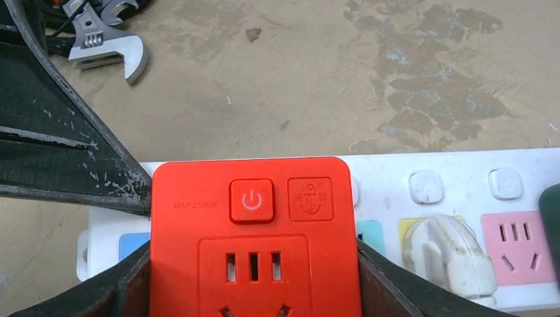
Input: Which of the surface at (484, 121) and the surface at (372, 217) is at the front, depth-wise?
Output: surface at (372, 217)
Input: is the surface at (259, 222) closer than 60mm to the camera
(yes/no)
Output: no
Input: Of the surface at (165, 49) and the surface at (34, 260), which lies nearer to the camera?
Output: surface at (34, 260)
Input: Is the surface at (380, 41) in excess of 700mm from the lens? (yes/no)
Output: no
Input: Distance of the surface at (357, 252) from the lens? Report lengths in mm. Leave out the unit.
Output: 113
